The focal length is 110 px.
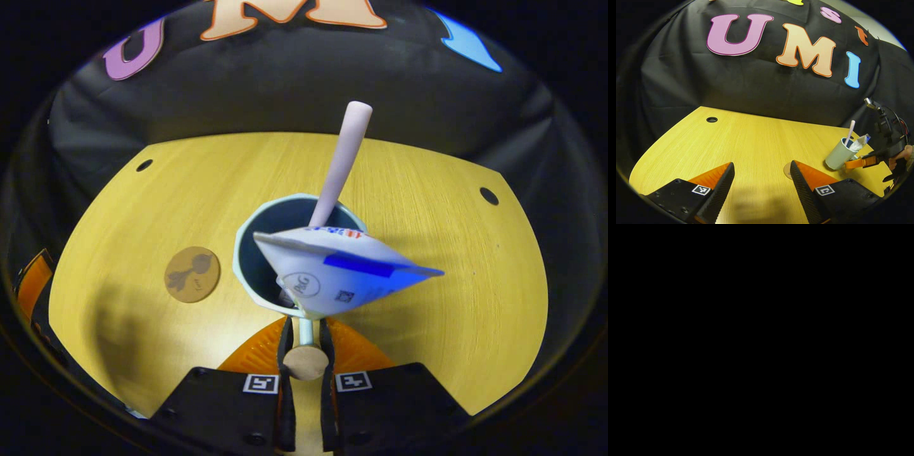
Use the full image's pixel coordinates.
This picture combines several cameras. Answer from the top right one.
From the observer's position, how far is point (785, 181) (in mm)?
230

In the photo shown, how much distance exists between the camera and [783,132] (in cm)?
48.6

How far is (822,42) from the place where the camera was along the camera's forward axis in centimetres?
44.2

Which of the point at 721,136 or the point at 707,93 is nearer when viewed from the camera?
the point at 721,136

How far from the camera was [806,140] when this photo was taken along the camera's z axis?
46.2cm

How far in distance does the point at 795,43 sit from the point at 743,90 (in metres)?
0.389

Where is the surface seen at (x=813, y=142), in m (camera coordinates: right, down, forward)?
(0.222, 0.153, 0.449)

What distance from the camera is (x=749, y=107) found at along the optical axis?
22.61 inches

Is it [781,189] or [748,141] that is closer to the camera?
[781,189]

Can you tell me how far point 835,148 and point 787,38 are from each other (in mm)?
579

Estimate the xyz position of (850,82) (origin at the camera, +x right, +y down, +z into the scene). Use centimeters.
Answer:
(56.4, -23.2, 54.9)

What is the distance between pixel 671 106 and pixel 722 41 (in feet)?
1.504

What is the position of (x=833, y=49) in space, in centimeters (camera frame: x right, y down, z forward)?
(40.8, -43.4, 46.1)

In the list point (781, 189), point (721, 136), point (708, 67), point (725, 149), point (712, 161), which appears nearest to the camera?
point (781, 189)

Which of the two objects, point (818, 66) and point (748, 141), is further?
point (818, 66)

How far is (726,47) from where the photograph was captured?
411 millimetres

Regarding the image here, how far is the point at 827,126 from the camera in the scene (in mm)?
665

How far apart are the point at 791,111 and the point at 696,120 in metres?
0.488

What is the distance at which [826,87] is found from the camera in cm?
55.7

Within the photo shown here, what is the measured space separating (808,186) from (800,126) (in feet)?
1.761

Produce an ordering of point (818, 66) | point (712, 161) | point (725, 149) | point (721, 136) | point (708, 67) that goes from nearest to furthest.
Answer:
point (712, 161) → point (725, 149) → point (721, 136) → point (708, 67) → point (818, 66)

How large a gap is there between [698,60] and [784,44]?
42.8cm

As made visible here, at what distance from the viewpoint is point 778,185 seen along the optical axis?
8.38 inches
